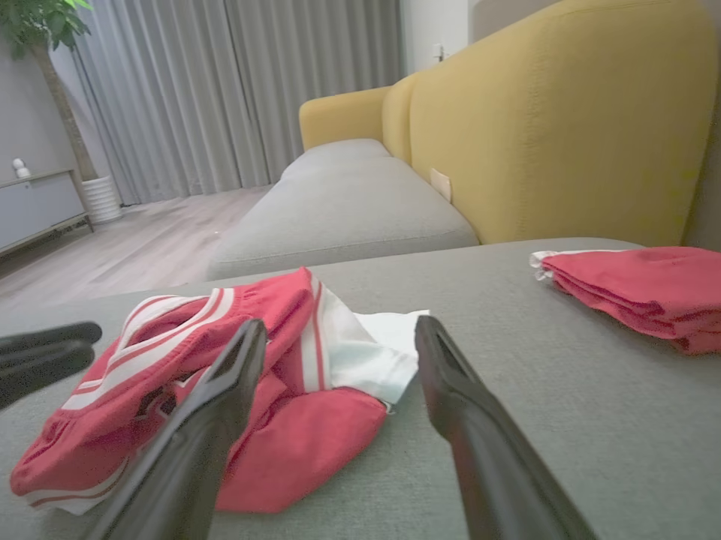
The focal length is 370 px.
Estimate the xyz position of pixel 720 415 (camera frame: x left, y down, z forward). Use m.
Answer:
(-0.217, 0.087, 0.221)

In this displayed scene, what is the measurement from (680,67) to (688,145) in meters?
0.11

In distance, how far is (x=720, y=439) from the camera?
0.21 metres

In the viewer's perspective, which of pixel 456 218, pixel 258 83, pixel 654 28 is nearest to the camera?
pixel 654 28

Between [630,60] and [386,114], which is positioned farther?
[386,114]

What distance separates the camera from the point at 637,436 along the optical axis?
0.21m

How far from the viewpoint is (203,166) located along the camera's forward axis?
12.488 feet

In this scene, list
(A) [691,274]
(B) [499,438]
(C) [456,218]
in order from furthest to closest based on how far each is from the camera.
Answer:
1. (C) [456,218]
2. (A) [691,274]
3. (B) [499,438]

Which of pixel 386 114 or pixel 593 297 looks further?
pixel 386 114

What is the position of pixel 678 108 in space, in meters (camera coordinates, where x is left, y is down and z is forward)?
(-0.465, -0.237, 0.570)

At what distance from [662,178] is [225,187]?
152.40 inches

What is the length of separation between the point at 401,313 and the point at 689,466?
219mm

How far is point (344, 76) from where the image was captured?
11.774 feet

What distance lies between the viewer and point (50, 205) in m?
2.45

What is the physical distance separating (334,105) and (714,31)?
99.06 inches

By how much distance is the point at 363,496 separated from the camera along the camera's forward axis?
7.63 inches

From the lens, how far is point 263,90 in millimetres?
3580

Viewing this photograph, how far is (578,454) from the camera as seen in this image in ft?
0.68

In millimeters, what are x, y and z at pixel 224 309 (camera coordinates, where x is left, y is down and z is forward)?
(94, 27, 248)

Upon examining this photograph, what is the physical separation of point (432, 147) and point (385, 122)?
1.33 m

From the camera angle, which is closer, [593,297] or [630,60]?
[593,297]

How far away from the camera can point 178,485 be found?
58mm

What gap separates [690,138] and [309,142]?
2.63 m
